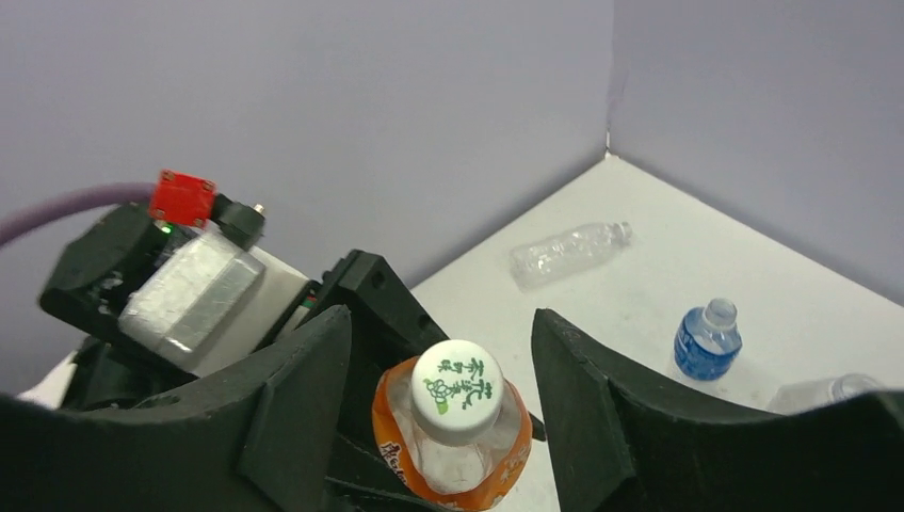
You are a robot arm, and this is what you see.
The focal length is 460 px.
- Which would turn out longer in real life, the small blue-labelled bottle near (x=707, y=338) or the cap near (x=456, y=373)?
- the small blue-labelled bottle
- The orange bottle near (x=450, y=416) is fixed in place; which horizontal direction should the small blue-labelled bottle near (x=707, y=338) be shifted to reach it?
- left
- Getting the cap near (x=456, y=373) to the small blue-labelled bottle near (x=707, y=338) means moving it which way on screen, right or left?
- right
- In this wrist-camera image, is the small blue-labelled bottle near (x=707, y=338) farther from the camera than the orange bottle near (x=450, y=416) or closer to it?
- farther
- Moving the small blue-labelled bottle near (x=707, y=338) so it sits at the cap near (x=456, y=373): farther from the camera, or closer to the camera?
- closer
